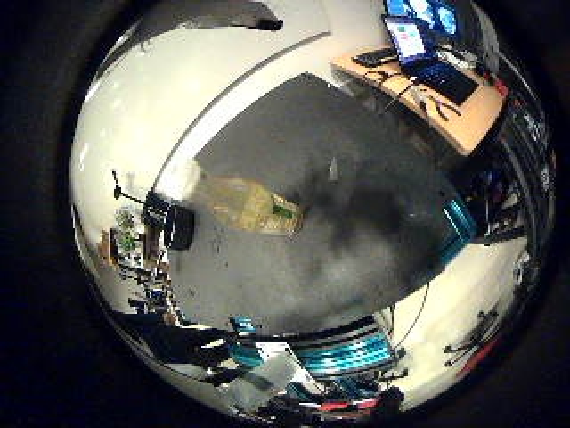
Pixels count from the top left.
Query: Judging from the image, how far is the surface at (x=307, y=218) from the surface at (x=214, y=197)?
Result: It's about 0.187 meters.
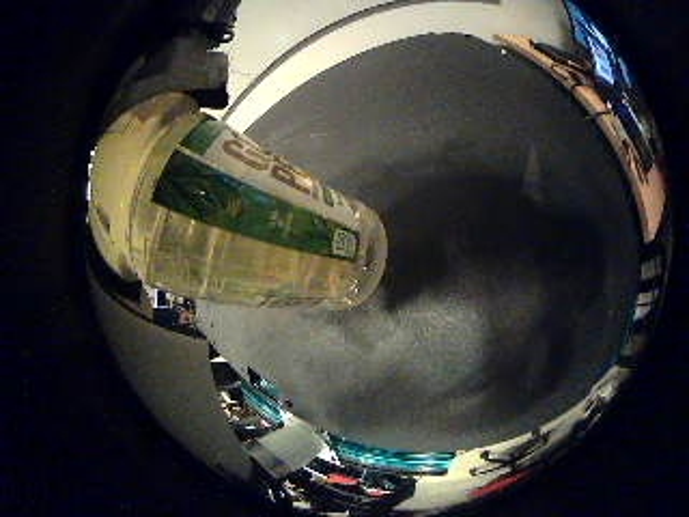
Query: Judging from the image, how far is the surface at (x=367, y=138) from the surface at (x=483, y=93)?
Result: It's about 0.193 meters.
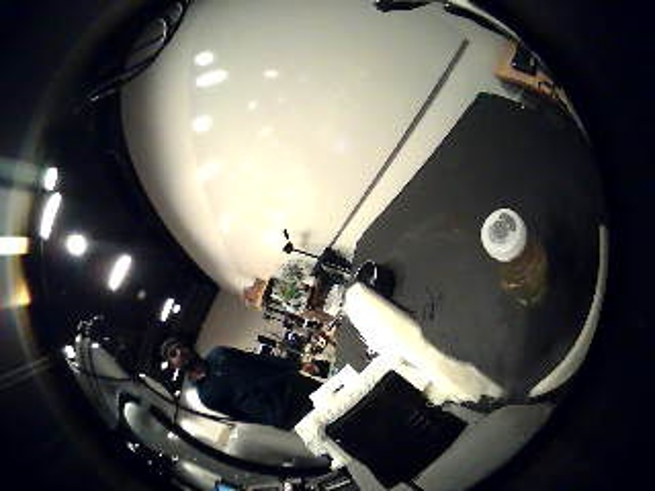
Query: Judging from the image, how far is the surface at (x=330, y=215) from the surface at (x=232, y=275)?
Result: It's about 2.723 meters.
